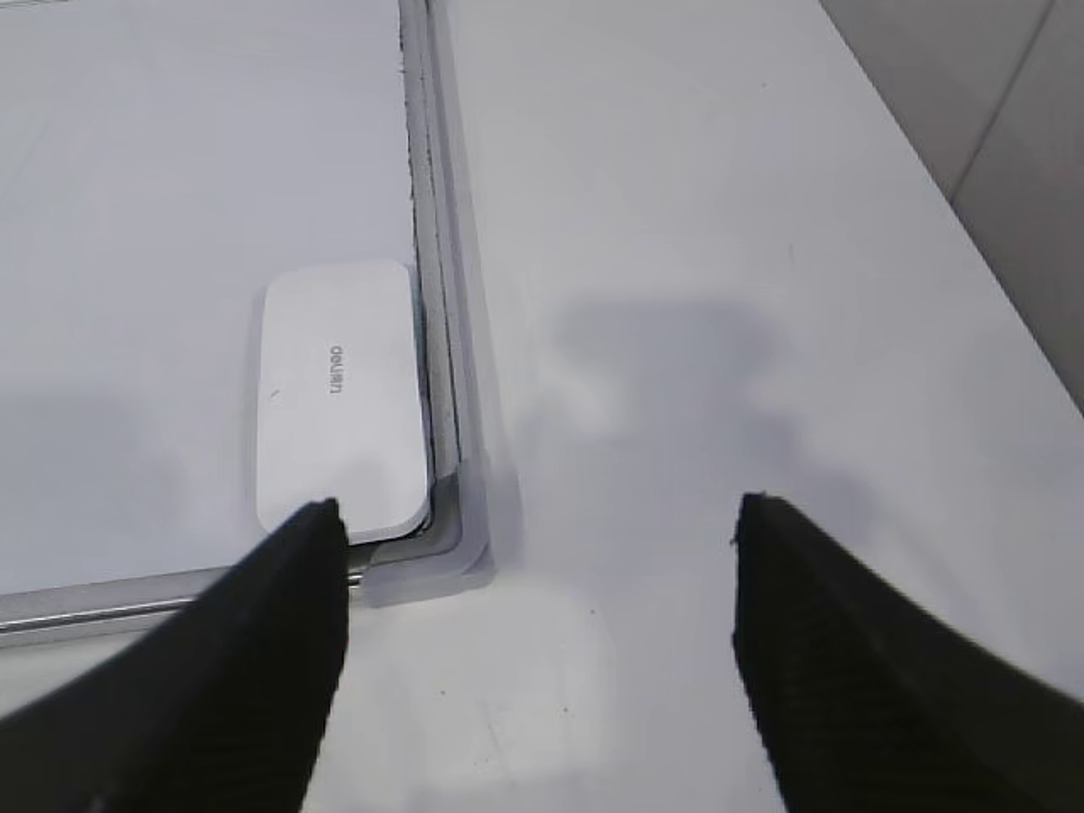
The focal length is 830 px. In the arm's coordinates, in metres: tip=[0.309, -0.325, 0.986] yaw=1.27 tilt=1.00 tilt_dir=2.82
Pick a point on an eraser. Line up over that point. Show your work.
Eraser: pixel (341, 398)
Where the gripper would land: (513, 759)
Error right in the image ≈ -0.066 m
Error up in the image ≈ 0.122 m
Image right, in the arm's axes = (cos(yaw), sin(yaw)) = (cos(1.27), sin(1.27)) = (0.296, 0.955)
Image up, in the arm's axes = (-sin(yaw), cos(yaw)) = (-0.955, 0.296)
Move = error right × image right + error up × image up = -0.066 × (0.296, 0.955) + 0.122 × (-0.955, 0.296) = (-0.136, -0.027) m
Goal = tip + move = (0.309, -0.325) + (-0.136, -0.027) = (0.173, -0.352) m
Length of the move = √((-0.136)² + (-0.027)²) = 0.139 m
Lined up already (within 0.02 m)? 0.139 ≥ 0.02, so no
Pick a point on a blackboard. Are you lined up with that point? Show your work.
Blackboard: pixel (154, 188)
Where the gripper would land: (513, 759)
Error right in the image ≈ -0.186 m
Error up in the image ≈ 0.278 m
Image right, in the arm's axes = (cos(yaw), sin(yaw)) = (cos(1.27), sin(1.27)) = (0.296, 0.955)
Image up, in the arm's axes = (-sin(yaw), cos(yaw)) = (-0.955, 0.296)
Move = error right × image right + error up × image up = -0.186 × (0.296, 0.955) + 0.278 × (-0.955, 0.296) = (-0.321, -0.095) m
Goal = tip + move = (0.309, -0.325) + (-0.321, -0.095) = (-0.012, -0.420) m
Length of the move = √((-0.321)² + (-0.095)²) = 0.335 m
Lined up (within 0.02 m)? 0.335 ≥ 0.02, so no
